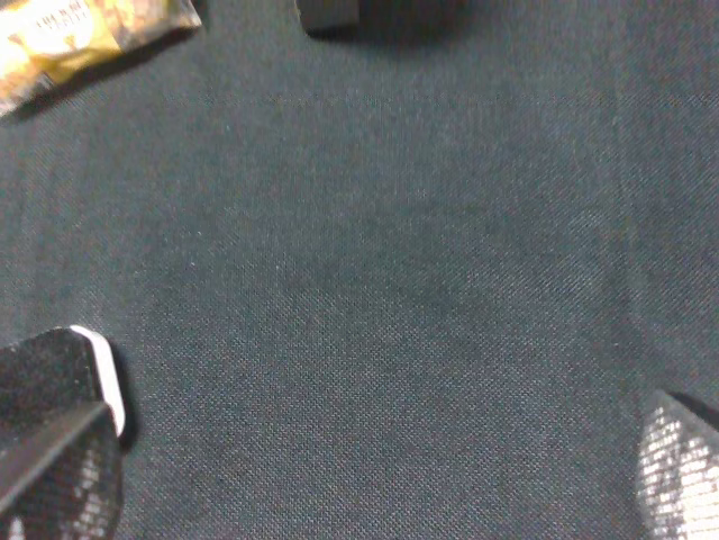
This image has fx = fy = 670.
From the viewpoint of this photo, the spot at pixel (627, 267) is 337 millimeters away.
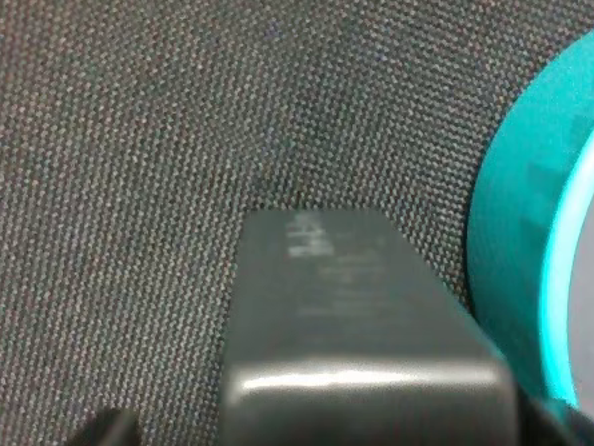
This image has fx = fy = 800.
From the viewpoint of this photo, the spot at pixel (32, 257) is 181 millimeters away.
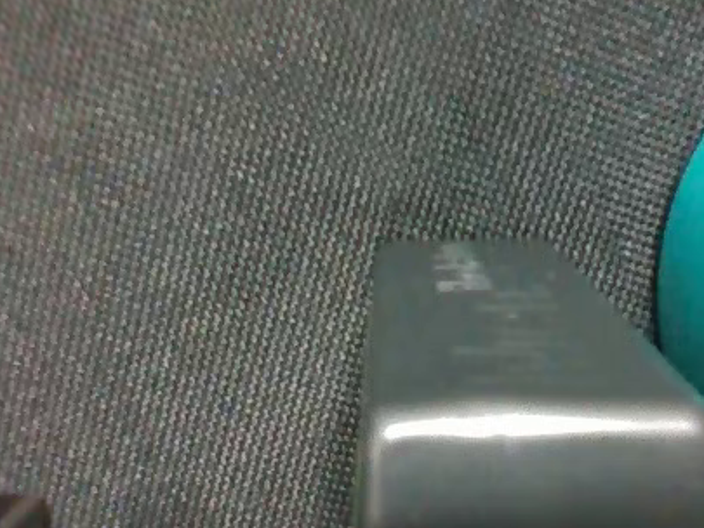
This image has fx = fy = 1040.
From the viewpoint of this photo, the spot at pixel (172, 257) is 189 millimeters away.
